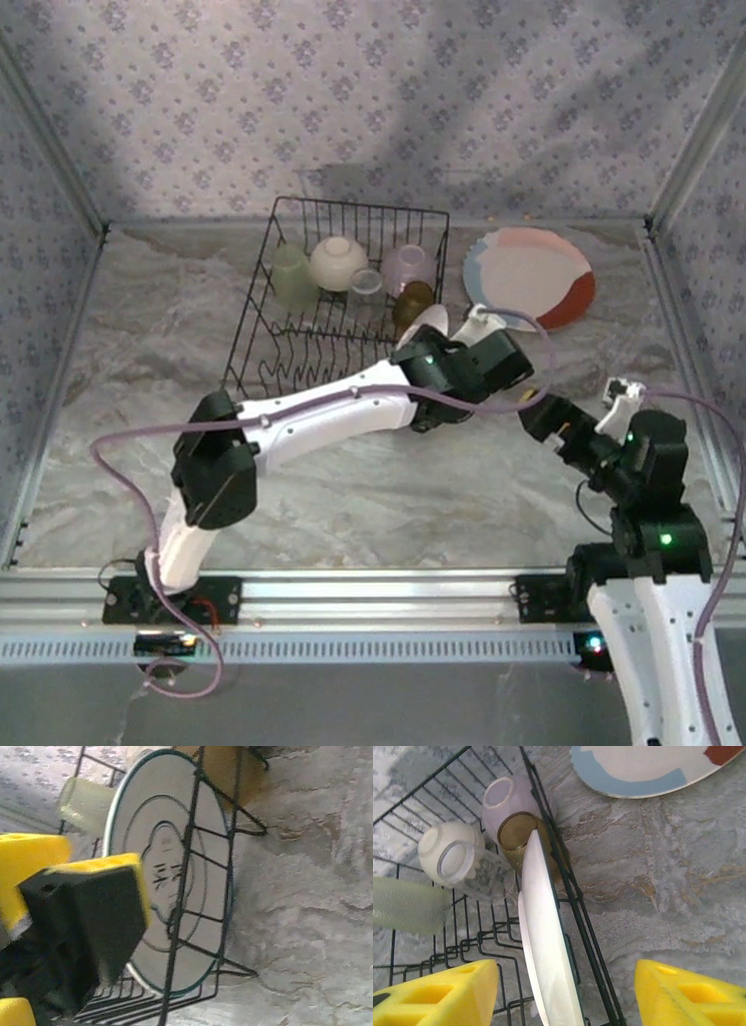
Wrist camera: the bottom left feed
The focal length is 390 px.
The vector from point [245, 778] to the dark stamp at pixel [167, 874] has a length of 14.2 centimeters.
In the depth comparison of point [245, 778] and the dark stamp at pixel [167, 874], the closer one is the dark stamp at pixel [167, 874].
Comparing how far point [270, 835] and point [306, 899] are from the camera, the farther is point [270, 835].
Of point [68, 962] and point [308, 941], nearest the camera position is point [68, 962].
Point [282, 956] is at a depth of 33.8 centimeters.
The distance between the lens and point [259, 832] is 40.4 centimeters.
